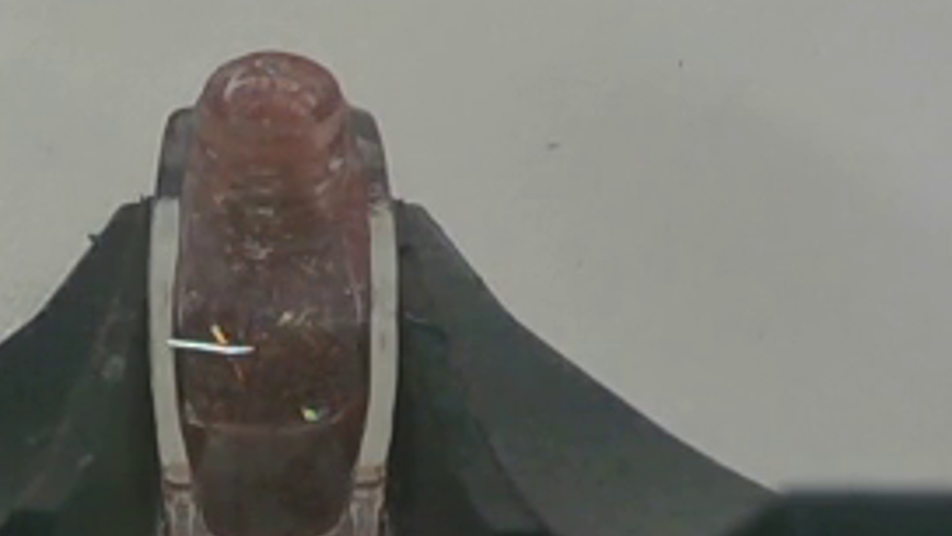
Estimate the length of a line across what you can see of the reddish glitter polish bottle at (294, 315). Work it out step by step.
Actual span: about 1.6 cm
Opposite edges: (171, 314), (371, 316)
Span in pixels = sqrt((371 - 171)^2 + (316 - 314)^2) = 200 px
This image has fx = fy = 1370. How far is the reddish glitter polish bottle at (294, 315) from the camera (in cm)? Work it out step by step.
Depth = focal length * actual span / span in pixels = 1370 * 1.6 / 200 = 11.0 cm
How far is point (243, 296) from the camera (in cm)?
11.2
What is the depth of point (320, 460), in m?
0.114
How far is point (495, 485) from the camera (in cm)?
7.6
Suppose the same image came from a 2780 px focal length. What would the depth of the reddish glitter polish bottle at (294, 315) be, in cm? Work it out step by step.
Depth = focal length * actual span / span in pixels = 2780 * 1.6 / 200 = 22.2 cm
